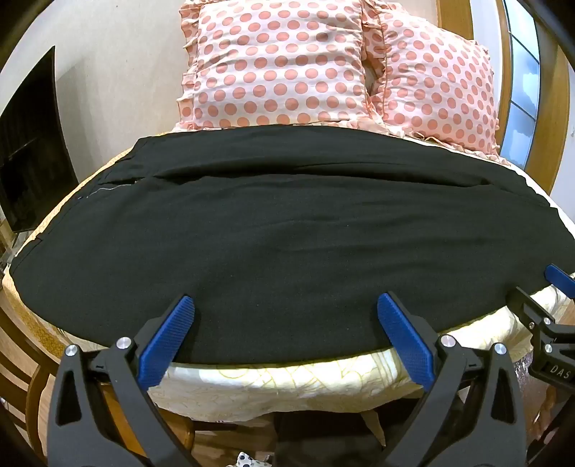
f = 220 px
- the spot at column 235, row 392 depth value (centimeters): 9
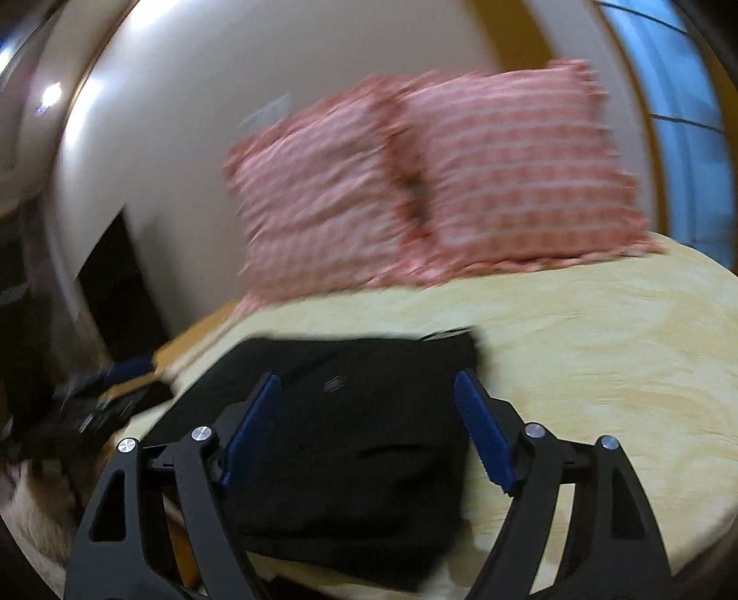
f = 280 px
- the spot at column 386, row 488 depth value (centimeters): 13
